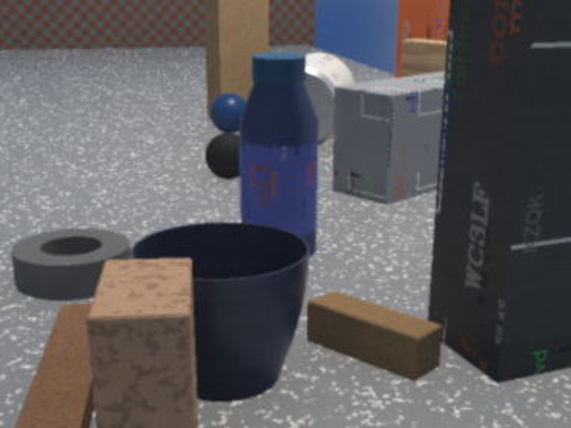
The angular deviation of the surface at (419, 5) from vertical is 0°.
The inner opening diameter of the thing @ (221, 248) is 68mm.
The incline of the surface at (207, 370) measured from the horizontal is 73°.
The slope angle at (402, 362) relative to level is 90°.
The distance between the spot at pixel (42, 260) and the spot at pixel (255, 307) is 166mm.
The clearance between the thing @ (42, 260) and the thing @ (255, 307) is 80mm.
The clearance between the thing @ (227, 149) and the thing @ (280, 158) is 134mm.
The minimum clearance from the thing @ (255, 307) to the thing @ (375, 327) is 18mm.
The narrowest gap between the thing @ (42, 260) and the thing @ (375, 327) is 116mm.
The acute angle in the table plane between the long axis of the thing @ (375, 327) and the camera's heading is 48°.
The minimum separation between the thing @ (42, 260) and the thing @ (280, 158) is 67mm.
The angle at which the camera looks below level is 17°.
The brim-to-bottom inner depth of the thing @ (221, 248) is 51mm.
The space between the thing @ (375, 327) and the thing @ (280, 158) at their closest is 95mm.
